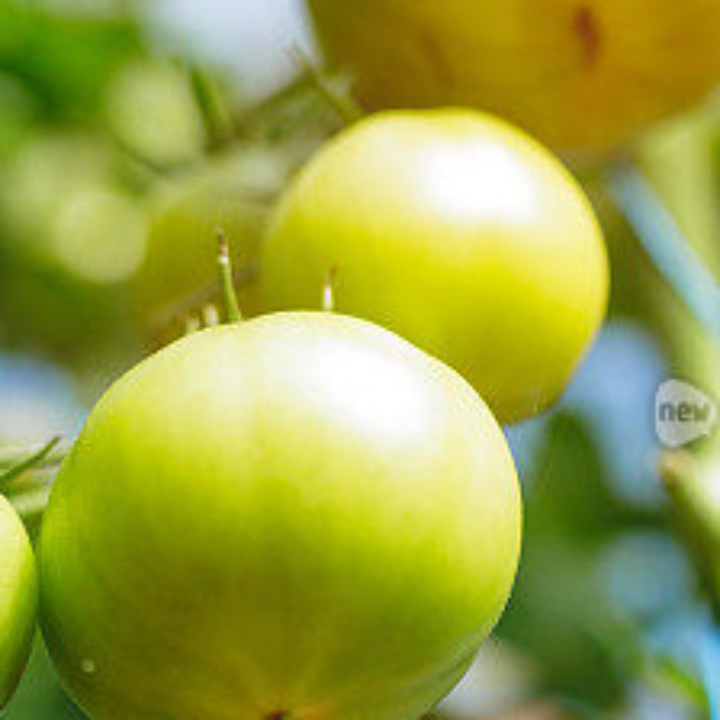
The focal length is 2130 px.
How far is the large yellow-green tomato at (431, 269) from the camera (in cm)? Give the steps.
Endpoints: (291, 182), (600, 331)
Real span ~ 6.9 cm
Span in pixels = sqrt((600 - 291)**2 + (331 - 182)**2) = 343 px
Distance from the camera = focal length * real span / span in pixels = 2130 * 6.9 / 343 = 42.8 cm
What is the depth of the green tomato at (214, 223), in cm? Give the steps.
Endpoints: (230, 153), (170, 339)
Real span ~ 4.8 cm
Span in pixels = sqrt((230 - 170)**2 + (339 - 153)**2) = 195 px
Distance from the camera = focal length * real span / span in pixels = 2130 * 4.8 / 195 = 52.4 cm
